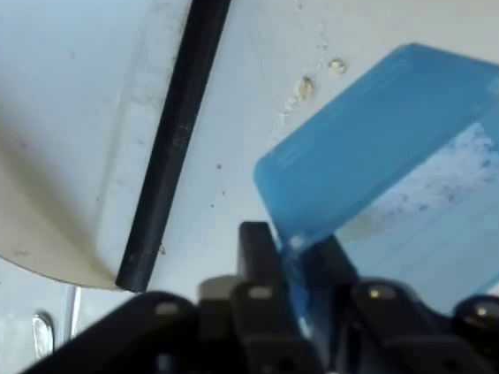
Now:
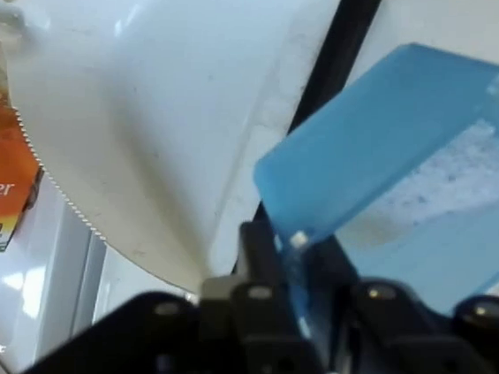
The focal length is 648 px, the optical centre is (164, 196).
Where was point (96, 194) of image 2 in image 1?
out of view
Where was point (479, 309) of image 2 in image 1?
on the gripper
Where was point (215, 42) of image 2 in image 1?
[74, 18]
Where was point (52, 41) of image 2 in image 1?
out of view
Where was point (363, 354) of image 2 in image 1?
on the gripper
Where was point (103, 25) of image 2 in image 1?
out of view
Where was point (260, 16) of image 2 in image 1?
out of view
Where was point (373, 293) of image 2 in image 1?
on the gripper
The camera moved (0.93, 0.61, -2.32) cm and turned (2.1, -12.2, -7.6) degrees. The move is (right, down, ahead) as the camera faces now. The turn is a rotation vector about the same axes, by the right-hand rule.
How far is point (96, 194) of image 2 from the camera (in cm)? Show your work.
Match in image 1: out of view, so can't triangulate
Estimated depth ≈ 43.1 cm
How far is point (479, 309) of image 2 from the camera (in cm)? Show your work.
Match in image 1: it moves with the camera, so can't triangulate
Estimated depth ≈ 12.1 cm
